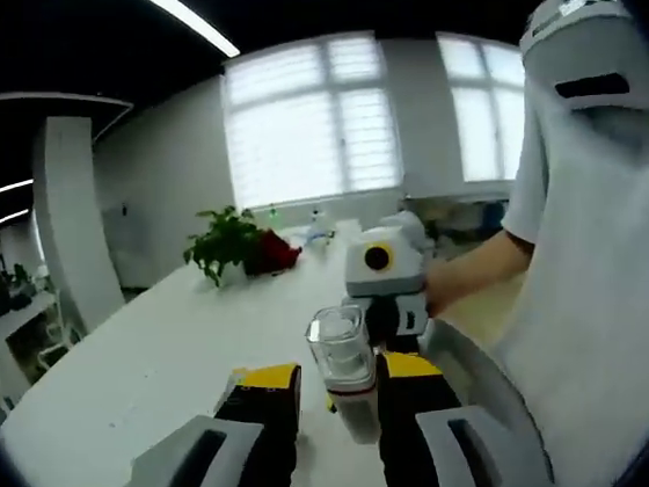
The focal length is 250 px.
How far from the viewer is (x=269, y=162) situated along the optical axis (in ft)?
8.128

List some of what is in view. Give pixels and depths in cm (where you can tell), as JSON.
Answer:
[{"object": "long white table", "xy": [146, 371], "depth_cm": 50.1}, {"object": "white shirt", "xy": [610, 290]}, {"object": "white pump bottle", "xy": [349, 389], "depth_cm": 10.6}, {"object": "green plant", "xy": [221, 244], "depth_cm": 97.3}]

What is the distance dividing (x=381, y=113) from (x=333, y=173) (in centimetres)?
83.2

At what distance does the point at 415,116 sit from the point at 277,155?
150.3 centimetres

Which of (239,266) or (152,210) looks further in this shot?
(152,210)

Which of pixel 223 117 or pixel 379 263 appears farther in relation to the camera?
pixel 223 117

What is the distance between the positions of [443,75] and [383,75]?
0.684m

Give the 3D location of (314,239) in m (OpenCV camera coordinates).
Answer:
(-0.057, -0.024, 1.433)

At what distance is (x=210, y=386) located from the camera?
1.548 ft

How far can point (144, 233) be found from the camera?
8.797ft

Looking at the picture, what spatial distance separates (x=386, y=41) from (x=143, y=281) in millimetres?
4402

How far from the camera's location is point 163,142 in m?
2.374

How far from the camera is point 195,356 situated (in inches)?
23.01

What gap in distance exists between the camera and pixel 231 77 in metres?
2.203

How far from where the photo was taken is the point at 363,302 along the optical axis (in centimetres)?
24.1

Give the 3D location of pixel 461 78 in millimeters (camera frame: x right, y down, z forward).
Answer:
(1514, -1826, 1947)

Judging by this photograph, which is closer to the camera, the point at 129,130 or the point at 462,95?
the point at 462,95

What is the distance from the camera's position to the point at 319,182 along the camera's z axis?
99.00 inches
